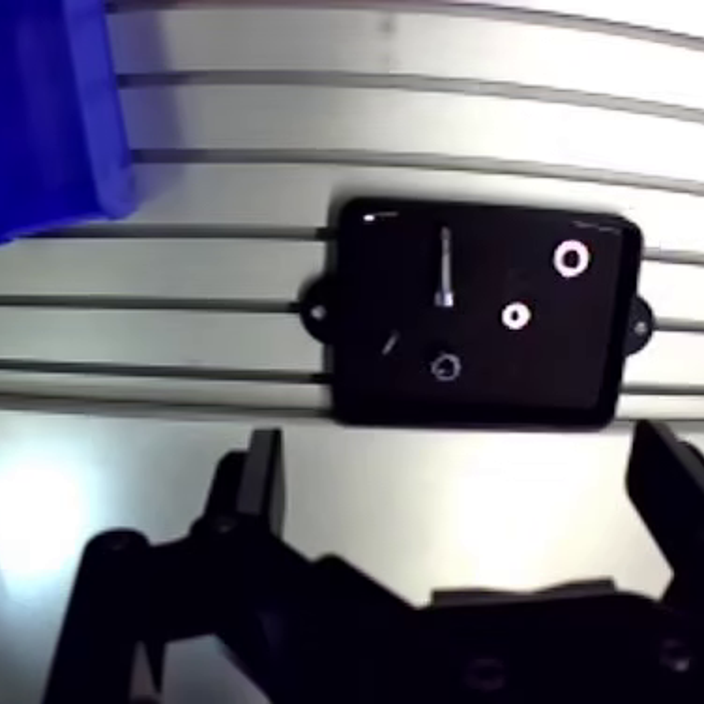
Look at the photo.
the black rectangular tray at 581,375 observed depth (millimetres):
483
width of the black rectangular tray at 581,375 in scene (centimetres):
15.4
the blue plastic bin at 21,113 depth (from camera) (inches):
16.8
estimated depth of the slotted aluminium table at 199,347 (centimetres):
48.8
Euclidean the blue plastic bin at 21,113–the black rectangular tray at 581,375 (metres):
0.423
